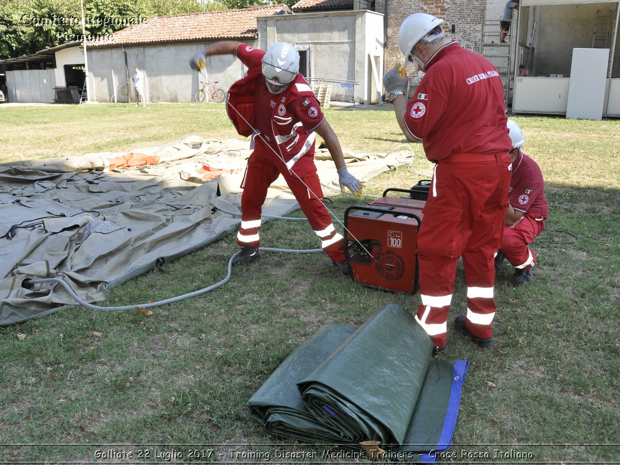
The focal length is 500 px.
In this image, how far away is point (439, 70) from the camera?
282cm

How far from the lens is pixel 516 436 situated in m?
2.52

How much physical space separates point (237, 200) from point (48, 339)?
3.51 m

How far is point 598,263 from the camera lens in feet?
15.1

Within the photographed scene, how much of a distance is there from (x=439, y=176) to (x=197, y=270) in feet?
8.45

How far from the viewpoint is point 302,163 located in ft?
14.4

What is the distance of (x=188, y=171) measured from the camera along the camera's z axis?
24.8ft

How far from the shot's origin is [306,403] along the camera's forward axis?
2436mm

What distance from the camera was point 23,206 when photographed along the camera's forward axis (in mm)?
5942

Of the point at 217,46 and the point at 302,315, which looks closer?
the point at 302,315

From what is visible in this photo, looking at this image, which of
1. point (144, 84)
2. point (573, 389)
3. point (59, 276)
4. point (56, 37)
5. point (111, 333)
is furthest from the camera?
point (56, 37)

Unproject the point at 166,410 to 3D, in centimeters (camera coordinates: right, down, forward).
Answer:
(-79, 98, 276)

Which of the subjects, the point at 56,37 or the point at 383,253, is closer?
the point at 383,253

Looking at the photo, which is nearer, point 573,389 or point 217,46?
point 573,389

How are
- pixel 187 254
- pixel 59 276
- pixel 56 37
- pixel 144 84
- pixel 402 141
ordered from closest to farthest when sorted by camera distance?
1. pixel 59 276
2. pixel 187 254
3. pixel 402 141
4. pixel 144 84
5. pixel 56 37

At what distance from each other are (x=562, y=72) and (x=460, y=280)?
65.1 feet

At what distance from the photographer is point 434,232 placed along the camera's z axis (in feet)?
9.89

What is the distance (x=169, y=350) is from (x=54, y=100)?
3540 cm

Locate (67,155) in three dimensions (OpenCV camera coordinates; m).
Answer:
(-4.94, -1.57, 10.19)

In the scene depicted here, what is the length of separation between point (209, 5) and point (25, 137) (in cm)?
4569

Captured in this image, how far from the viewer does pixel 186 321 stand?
3737mm

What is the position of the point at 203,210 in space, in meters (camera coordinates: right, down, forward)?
(-1.27, -0.27, 5.98)

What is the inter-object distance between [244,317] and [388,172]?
5.32m
